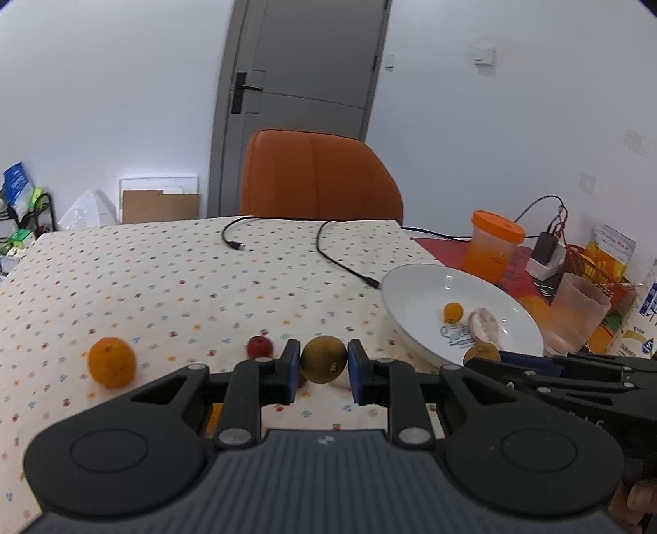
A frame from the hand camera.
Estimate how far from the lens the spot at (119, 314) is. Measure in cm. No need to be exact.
The depth is 26 cm.

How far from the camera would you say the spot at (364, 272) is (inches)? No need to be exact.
That's 17 in.

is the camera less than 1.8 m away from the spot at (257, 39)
Yes.

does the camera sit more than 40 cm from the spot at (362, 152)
Yes.

